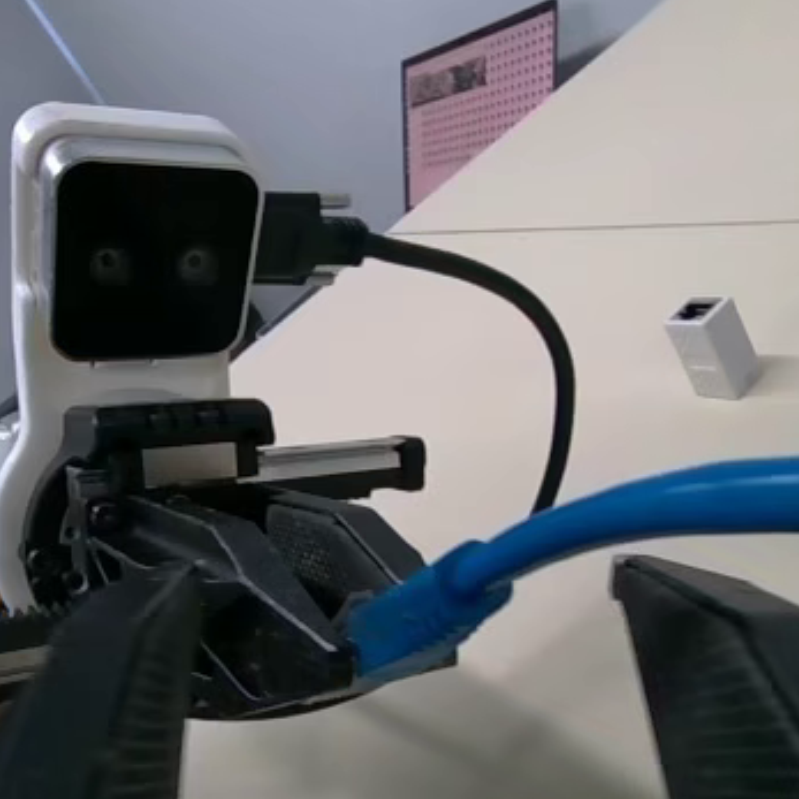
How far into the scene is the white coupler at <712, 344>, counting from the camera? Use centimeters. I'd say 31.0 centimeters.
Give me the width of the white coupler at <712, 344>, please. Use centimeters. I'd put it at 2.2 centimeters.
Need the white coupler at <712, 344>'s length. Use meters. Probably 0.039 meters.
